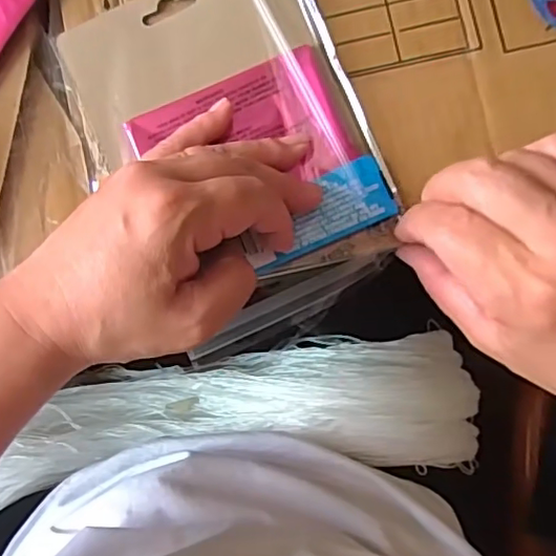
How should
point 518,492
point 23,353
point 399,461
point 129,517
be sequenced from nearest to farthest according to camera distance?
point 23,353, point 129,517, point 399,461, point 518,492

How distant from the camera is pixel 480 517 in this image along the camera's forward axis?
62.3 centimetres

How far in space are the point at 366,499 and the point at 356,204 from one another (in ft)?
0.65

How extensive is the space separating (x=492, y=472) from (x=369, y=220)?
16.82 inches

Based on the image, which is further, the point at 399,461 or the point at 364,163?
the point at 399,461

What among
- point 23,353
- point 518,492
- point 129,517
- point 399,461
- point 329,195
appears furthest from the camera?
point 518,492

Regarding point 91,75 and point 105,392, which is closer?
point 91,75

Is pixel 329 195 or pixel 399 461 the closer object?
pixel 329 195

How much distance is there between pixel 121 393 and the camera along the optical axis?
0.47 m

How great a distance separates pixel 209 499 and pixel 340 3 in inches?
10.90

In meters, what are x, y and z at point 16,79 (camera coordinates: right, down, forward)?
(-0.132, -0.100, 0.294)

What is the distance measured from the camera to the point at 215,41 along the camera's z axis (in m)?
0.30

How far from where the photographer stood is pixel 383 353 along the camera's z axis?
1.542 ft

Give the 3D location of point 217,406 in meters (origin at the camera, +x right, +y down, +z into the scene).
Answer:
(-0.049, 0.101, 0.469)

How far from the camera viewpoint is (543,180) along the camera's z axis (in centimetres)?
25.3

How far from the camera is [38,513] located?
379 mm

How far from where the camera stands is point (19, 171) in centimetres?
28.7

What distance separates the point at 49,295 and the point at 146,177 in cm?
5.9

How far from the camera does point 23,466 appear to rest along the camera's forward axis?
0.40m

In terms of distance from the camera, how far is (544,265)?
0.24 metres

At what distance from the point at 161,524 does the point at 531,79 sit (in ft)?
0.99

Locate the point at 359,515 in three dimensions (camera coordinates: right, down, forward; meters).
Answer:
(0.046, 0.145, 0.377)

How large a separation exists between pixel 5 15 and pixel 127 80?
0.07m
